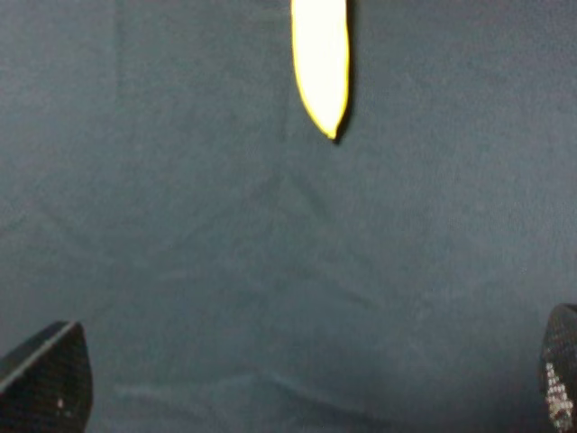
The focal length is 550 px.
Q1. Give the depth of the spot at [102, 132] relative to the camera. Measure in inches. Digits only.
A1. 13.5

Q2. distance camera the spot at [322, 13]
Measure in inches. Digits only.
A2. 12.5

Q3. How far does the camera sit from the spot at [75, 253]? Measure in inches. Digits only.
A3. 13.3

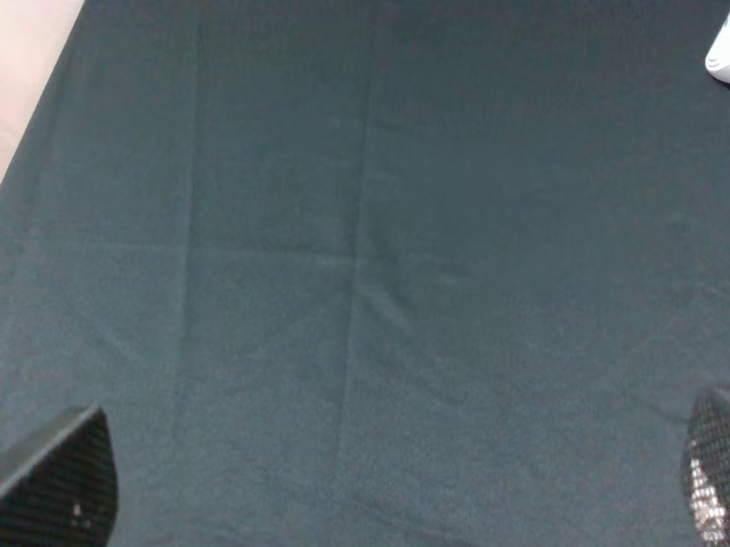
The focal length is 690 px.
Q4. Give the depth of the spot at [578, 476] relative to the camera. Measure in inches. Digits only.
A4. 14.0

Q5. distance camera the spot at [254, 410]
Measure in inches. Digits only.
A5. 14.6

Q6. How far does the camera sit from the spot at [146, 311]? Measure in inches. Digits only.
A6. 15.8

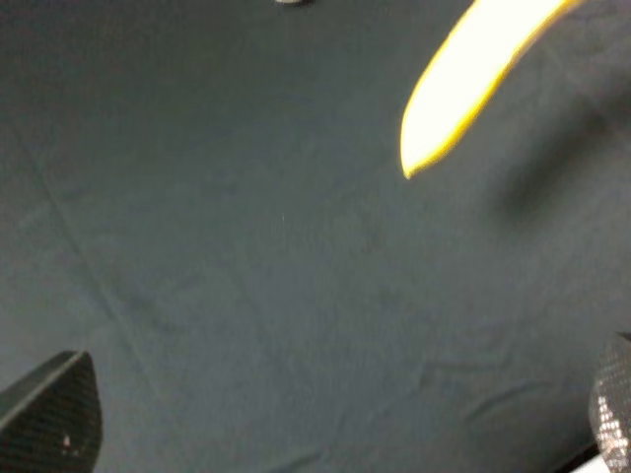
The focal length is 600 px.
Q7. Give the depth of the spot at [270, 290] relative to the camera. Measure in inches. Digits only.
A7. 18.1

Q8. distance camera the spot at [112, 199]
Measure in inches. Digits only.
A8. 19.2

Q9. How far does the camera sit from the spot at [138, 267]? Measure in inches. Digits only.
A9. 18.5

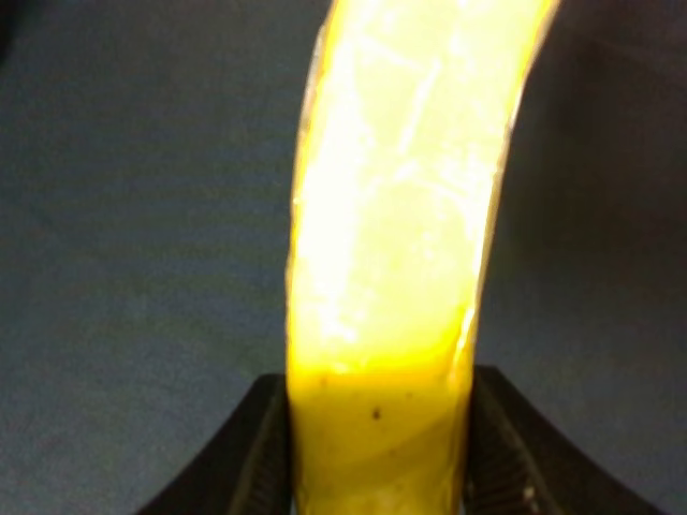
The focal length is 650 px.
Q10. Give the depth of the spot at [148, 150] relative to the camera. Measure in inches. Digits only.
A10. 12.5

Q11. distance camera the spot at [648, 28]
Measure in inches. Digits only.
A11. 12.1

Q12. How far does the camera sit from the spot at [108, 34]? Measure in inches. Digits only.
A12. 12.6

